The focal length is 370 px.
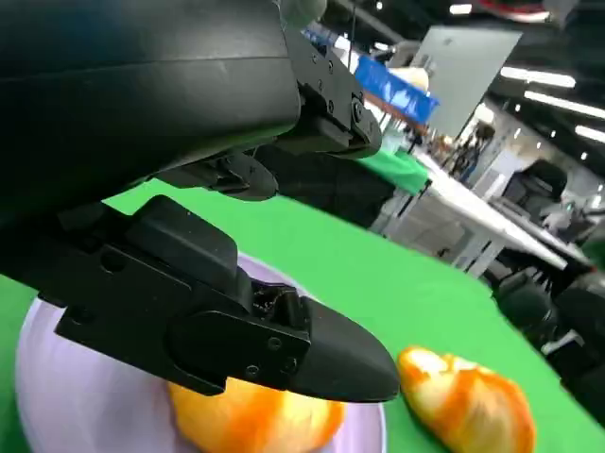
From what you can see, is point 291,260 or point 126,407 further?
point 291,260

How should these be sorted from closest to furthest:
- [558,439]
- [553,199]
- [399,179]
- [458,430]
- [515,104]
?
[458,430] < [558,439] < [399,179] < [553,199] < [515,104]

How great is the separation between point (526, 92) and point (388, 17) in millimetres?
2263

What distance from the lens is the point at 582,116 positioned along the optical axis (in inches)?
190.32

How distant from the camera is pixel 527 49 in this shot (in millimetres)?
4924

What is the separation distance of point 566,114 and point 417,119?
5.19 m

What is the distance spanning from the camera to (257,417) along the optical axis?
0.16 metres

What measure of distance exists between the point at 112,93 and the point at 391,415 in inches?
10.52

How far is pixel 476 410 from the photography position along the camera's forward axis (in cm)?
24.4

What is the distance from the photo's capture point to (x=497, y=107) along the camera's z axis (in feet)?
16.83

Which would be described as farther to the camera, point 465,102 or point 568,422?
point 465,102

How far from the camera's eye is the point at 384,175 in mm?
929

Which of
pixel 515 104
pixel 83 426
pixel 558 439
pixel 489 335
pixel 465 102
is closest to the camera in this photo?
pixel 83 426

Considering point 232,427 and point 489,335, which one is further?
point 489,335

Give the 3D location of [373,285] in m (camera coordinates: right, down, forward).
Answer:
(0.077, 0.068, 0.435)

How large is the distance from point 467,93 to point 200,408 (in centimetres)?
130.2

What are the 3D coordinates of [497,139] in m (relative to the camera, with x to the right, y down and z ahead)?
(2.644, -1.242, 5.150)

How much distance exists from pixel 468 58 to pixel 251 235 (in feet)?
3.92

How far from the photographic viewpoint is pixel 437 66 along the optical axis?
1.37 meters

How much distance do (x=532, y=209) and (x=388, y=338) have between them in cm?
302.8

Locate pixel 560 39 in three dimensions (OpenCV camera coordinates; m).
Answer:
(3.149, -2.370, 4.591)

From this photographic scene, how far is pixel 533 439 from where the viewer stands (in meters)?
0.25

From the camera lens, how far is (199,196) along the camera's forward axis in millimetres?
424
